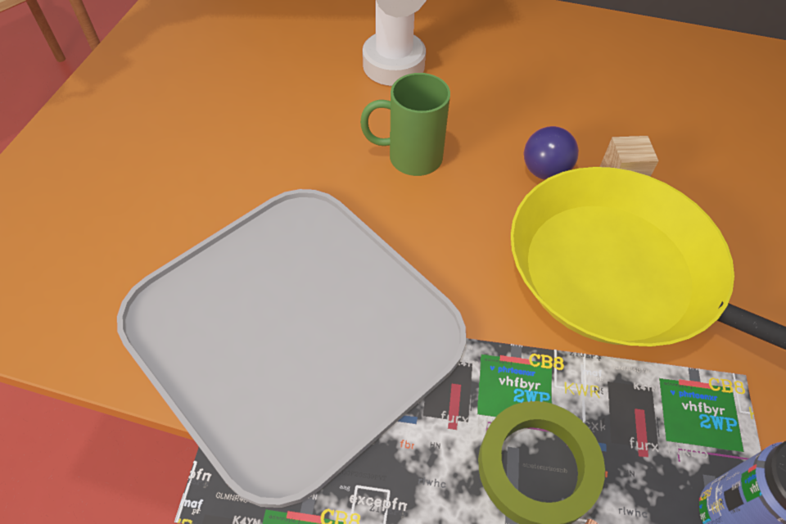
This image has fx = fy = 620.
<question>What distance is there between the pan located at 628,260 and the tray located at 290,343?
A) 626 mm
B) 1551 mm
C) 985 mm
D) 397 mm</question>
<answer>D</answer>
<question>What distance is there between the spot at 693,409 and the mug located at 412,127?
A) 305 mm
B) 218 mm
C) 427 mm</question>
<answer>C</answer>
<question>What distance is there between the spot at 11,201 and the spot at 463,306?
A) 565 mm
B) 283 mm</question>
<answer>A</answer>
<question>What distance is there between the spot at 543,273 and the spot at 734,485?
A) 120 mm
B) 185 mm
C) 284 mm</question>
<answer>C</answer>
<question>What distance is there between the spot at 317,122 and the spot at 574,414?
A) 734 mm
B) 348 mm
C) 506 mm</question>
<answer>C</answer>
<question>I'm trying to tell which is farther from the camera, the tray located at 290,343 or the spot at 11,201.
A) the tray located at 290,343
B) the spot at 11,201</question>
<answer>B</answer>
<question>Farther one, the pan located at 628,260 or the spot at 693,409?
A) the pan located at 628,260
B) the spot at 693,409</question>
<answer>A</answer>
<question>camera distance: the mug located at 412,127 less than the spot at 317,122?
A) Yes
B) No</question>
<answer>A</answer>
